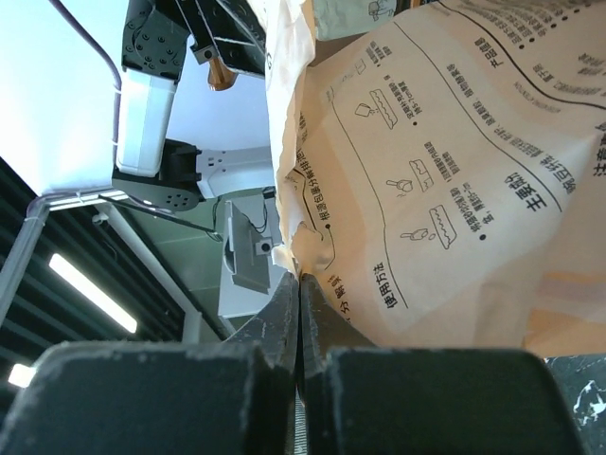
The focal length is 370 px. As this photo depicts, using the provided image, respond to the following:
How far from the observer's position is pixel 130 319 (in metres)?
3.210

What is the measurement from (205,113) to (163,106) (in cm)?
48.3

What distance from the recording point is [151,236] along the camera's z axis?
3.528 metres

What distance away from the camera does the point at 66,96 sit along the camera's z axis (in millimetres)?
776

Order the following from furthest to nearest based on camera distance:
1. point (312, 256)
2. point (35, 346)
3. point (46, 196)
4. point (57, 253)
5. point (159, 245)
point (159, 245)
point (57, 253)
point (35, 346)
point (46, 196)
point (312, 256)

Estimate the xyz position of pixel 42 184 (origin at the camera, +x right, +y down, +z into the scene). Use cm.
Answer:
(-70.9, -12.6, 98.3)

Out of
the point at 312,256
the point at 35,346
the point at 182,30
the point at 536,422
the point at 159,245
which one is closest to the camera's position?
the point at 536,422

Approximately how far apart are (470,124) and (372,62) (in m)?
0.072

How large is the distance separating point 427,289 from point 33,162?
3.570 ft

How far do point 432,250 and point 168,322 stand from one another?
4.062m

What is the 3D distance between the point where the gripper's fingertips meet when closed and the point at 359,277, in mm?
25

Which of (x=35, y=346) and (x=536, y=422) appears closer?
(x=536, y=422)

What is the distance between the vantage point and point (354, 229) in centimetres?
15.0

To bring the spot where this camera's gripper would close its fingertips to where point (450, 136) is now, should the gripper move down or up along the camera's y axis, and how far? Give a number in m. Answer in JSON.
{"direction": "up", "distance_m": 0.060}

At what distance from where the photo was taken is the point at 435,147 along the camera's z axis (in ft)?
0.523

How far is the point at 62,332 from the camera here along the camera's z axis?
2.507m

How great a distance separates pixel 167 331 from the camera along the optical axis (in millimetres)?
3755

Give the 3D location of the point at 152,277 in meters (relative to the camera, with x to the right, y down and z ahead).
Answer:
(-1.538, 0.457, 3.695)

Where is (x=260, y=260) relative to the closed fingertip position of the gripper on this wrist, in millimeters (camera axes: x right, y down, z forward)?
(-120, 57, 840)

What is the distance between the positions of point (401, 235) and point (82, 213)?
130.58 inches

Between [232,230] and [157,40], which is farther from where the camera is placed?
[232,230]

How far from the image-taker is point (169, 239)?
3589 millimetres

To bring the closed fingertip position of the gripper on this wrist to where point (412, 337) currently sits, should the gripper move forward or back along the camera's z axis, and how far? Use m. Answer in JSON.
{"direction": "back", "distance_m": 0.020}

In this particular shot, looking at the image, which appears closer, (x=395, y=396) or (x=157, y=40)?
(x=395, y=396)

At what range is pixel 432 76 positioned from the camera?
177mm

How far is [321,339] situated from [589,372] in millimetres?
275

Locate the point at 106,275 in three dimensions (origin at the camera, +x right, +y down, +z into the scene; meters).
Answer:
(-1.658, 0.363, 3.050)
